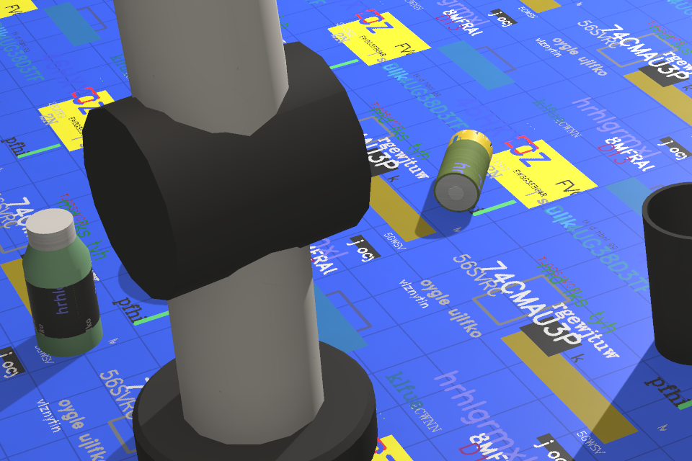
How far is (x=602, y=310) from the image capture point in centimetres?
124.4

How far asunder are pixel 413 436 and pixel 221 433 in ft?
0.405

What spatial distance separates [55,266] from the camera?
1.206 meters

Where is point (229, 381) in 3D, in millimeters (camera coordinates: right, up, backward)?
(-65, -84, -1073)

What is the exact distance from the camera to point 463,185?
4.402 feet

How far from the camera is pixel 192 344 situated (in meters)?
1.070

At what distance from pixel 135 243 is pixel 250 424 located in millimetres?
131

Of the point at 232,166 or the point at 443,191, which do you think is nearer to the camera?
the point at 232,166

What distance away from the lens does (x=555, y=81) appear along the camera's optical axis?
1508 mm

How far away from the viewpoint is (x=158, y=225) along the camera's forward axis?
3.255 feet

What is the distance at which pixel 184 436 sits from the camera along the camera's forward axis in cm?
110.7

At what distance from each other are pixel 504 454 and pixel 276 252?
0.656 ft

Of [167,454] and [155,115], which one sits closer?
[155,115]

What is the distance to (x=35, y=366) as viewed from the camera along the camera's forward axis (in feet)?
4.047

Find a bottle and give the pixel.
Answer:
[60,285]

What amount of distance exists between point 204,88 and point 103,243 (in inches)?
15.56

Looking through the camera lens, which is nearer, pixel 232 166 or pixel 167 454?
pixel 232 166

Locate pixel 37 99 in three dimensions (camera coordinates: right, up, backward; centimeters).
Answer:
(-24.7, 10.6, -154.1)
